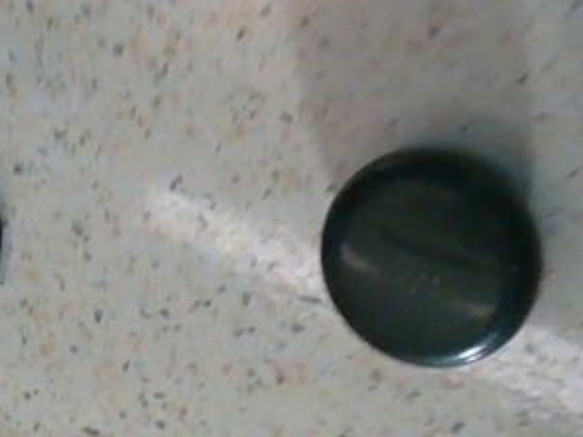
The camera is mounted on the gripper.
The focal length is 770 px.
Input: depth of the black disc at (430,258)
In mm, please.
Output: 162 millimeters
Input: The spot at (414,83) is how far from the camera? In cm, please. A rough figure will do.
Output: 17 centimeters
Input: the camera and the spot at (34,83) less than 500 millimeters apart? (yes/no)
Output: yes
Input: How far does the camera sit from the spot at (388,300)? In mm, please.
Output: 168 millimeters
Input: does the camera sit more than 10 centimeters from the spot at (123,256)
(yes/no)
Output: yes
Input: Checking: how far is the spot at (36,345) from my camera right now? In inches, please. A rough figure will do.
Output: 9 inches
